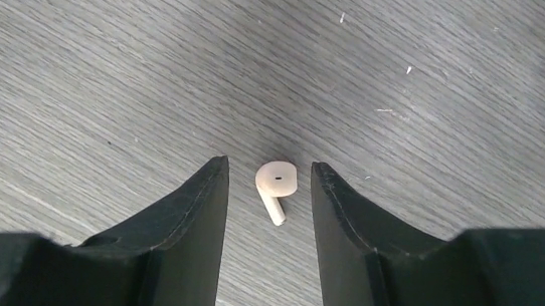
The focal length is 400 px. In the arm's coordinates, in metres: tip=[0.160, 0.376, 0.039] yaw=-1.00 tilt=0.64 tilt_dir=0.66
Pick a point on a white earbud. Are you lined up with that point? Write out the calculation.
White earbud: at (277, 180)
Going straight down, the gripper lands at: (272, 152)
Offset right in the picture: about 0.002 m
Offset up in the picture: about -0.012 m
Picture right, in the arm's axes = (cos(yaw), sin(yaw)) = (cos(-1.00), sin(-1.00)) = (0.540, -0.841)
Picture up, in the arm's axes = (-sin(yaw), cos(yaw)) = (0.841, 0.540)
Move = offset right * picture right + offset up * picture up = 0.002 * (0.540, -0.841) + (-0.012) * (0.841, 0.540) = (-0.009, -0.008) m
New position = tip + move = (0.160, 0.376) + (-0.009, -0.008) = (0.151, 0.368) m
Distance to move = sqrt((-0.009)^2 + (-0.008)^2) = 0.012 m
Lined up (within 0.02 m)? 0.012 < 0.02, so yes
